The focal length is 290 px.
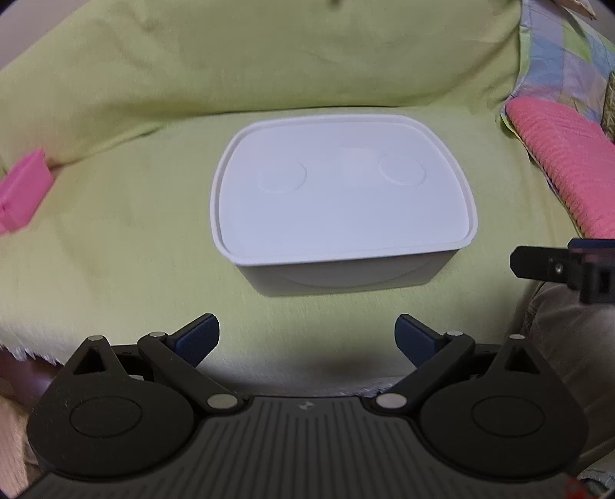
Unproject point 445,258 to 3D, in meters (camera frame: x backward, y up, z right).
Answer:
(-0.264, -0.014, 0.137)

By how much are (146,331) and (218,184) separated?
0.205 meters

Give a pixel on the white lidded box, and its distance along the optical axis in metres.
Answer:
[342,200], 0.256 metres

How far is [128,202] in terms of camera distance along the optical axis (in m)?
0.445

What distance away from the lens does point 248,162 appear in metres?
0.286

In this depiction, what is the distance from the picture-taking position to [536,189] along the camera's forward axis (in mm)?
439

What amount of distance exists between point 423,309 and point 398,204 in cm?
13.8

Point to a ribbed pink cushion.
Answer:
(565, 161)

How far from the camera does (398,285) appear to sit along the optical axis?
323 mm

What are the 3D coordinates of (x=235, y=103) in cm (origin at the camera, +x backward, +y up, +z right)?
(-59.2, 33.2, -17.2)

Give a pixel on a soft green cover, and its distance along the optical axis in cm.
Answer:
(115, 215), 42.6 cm

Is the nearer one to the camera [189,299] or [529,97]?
[189,299]

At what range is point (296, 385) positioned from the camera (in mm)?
272

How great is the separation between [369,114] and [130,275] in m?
0.395

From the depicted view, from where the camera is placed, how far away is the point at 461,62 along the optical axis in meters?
0.501

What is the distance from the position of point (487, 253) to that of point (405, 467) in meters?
0.397

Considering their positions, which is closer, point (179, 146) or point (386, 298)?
point (386, 298)

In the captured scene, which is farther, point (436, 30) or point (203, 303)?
point (436, 30)

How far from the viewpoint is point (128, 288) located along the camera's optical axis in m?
0.337

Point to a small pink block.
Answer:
(24,192)

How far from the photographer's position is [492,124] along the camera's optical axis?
584 mm
